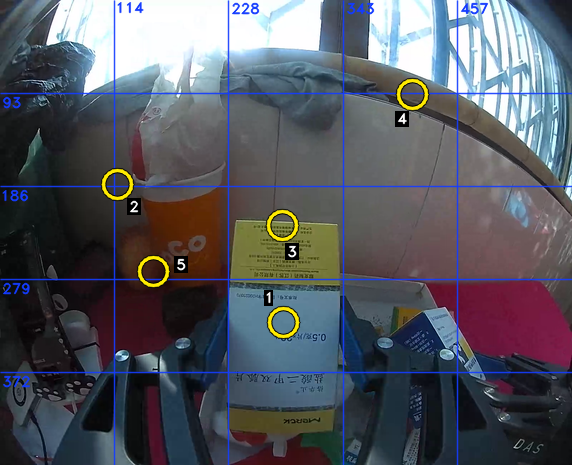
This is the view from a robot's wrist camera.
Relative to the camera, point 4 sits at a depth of 19.6 cm.
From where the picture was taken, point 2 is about 24.4 cm away.
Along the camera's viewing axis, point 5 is 22.9 cm out.
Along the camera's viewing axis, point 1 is 10.0 cm out.
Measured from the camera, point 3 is 11.6 cm away.
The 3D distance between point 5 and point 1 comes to 20.1 cm.
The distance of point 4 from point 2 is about 41.6 cm.
